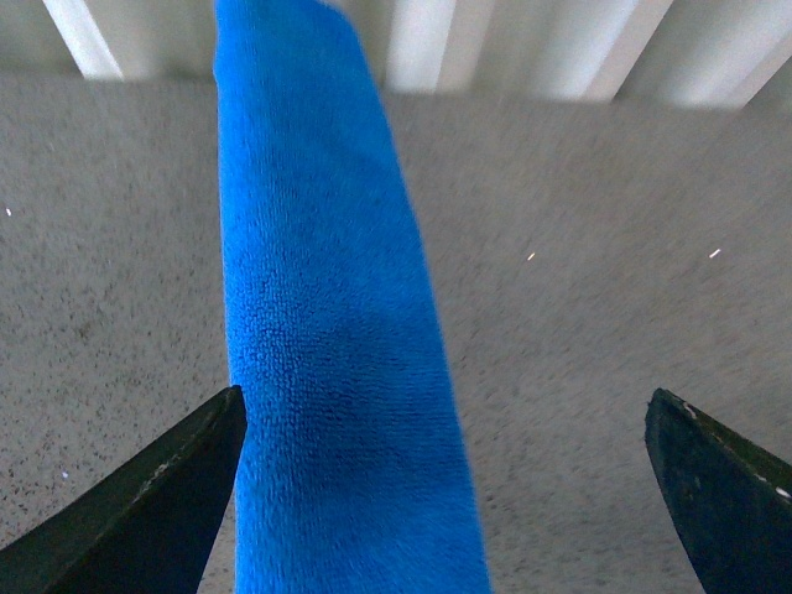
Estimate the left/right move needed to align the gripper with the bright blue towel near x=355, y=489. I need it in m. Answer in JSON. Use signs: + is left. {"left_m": 0.022}
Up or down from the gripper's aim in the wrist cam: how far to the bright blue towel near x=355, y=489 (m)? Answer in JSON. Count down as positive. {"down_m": 0.066}
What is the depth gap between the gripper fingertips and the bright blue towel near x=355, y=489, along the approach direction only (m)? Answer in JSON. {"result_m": 0.034}
